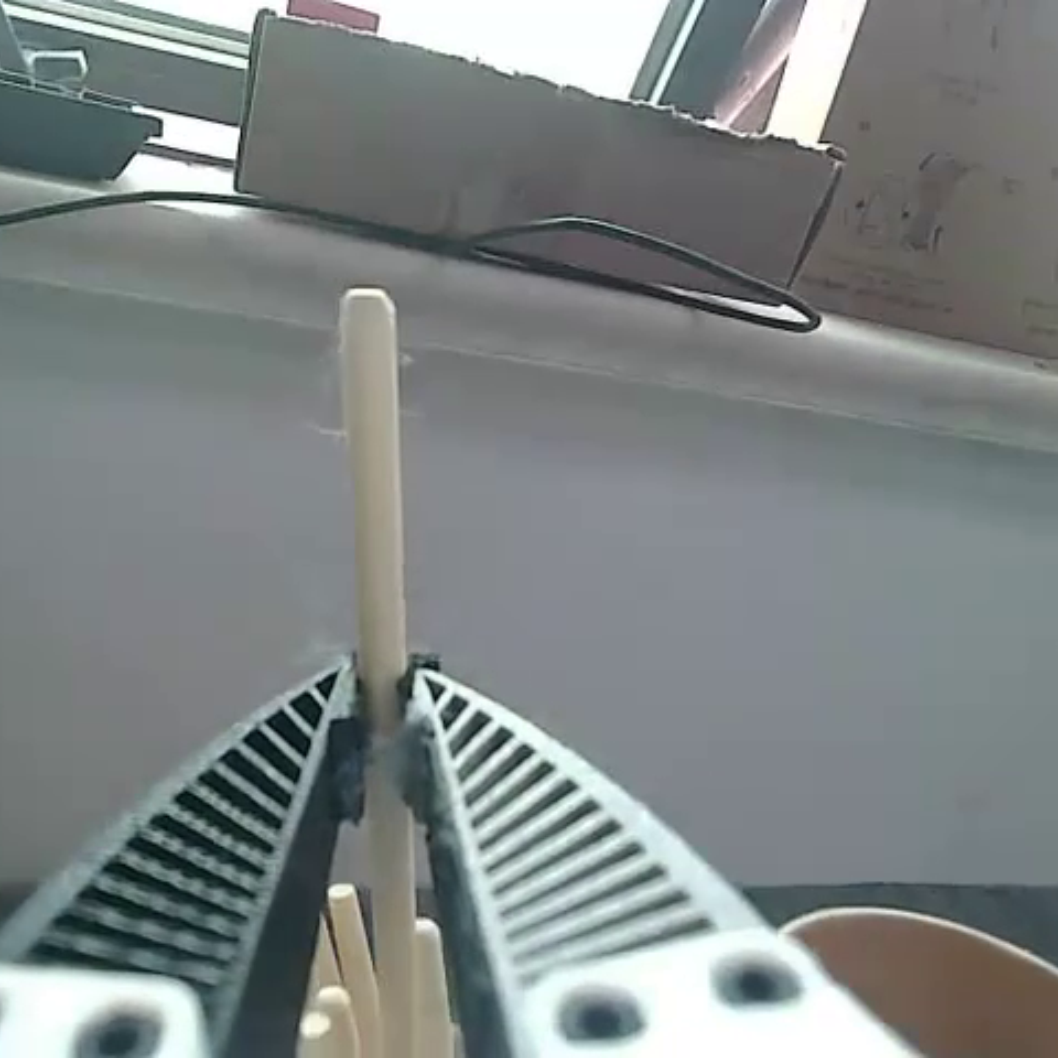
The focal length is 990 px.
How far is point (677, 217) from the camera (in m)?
0.31
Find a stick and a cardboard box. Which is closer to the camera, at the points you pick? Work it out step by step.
Stick: at (369, 314), depth ~ 11.7 cm
Cardboard box: at (364, 126), depth ~ 28.9 cm
Compare the depths: 11.7 < 28.9
Closer to the camera: stick
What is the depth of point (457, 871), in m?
0.09
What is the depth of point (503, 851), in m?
0.09
